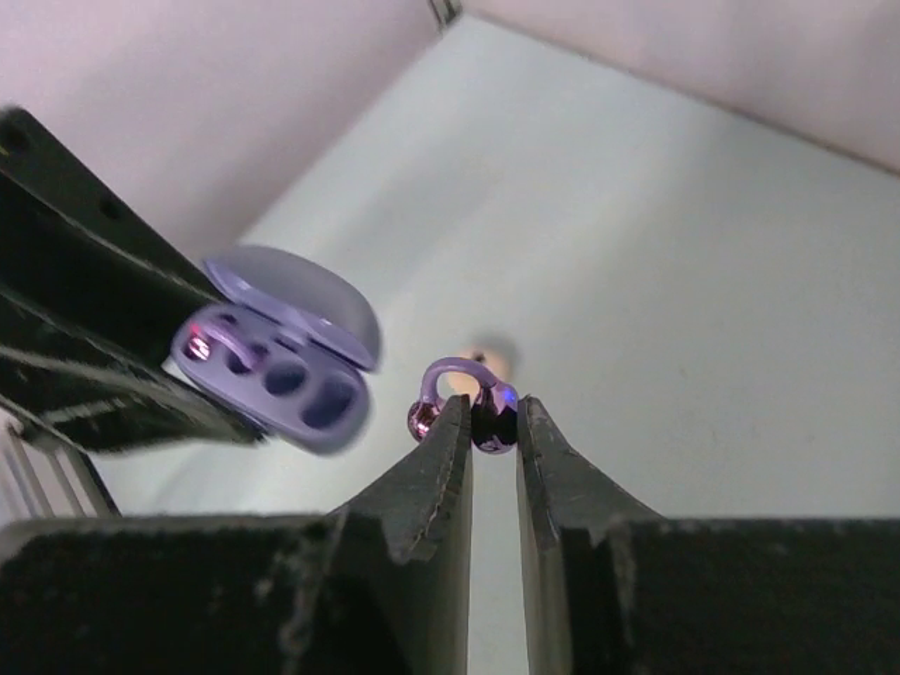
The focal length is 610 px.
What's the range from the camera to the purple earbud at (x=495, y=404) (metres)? That's 0.139 m.
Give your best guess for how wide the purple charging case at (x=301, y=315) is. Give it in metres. 0.054 m, roughly.
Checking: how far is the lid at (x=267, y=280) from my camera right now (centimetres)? The depth is 16.8 cm.
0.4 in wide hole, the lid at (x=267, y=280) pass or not No
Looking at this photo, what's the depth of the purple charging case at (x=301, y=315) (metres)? It's roughly 0.169 m from the lens.
